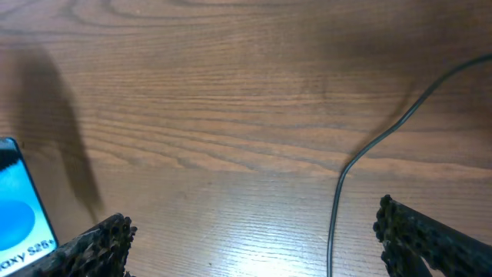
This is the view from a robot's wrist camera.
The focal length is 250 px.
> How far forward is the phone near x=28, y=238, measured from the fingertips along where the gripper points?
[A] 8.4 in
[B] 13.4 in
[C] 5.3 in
C
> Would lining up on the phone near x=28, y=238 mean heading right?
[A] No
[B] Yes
A
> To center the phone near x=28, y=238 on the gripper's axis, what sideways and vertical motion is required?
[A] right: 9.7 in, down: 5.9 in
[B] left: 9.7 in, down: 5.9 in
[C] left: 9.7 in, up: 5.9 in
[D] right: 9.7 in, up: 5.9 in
B
